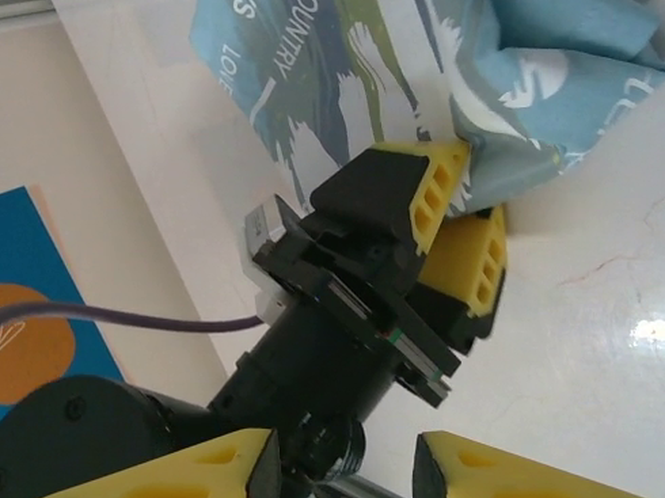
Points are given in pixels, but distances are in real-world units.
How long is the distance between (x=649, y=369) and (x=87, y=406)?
0.226 meters

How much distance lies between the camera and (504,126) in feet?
0.630

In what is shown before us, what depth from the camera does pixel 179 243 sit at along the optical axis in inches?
28.58

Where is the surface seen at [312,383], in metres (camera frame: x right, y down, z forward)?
(-0.007, 0.049, 0.193)

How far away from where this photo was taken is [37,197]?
746 mm

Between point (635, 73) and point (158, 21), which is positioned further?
point (158, 21)

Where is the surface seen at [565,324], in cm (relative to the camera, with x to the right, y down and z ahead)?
(11.5, 3.8, 26.0)

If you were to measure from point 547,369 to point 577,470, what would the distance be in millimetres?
66

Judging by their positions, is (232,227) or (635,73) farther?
(232,227)

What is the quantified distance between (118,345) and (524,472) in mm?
787

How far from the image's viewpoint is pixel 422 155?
20.6cm

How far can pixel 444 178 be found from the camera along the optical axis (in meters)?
0.212

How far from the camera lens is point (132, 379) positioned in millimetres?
778

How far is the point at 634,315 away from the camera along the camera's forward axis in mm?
227

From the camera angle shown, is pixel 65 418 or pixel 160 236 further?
pixel 160 236

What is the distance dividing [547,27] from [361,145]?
4.48 inches

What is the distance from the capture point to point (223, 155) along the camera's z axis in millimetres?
494
